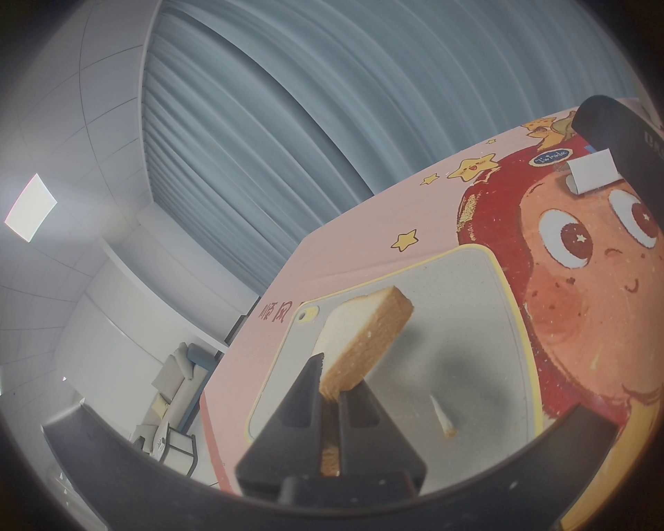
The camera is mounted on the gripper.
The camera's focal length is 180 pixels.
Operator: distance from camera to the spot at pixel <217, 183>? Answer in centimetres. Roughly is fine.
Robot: 135
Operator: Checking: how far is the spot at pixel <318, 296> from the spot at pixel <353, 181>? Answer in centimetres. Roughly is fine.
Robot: 80
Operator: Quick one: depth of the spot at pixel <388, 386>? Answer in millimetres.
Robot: 102
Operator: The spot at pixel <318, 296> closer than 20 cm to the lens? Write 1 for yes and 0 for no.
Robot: 0
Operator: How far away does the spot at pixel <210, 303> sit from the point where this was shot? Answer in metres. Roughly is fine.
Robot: 2.97
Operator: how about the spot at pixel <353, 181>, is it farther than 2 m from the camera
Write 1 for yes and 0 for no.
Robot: 0
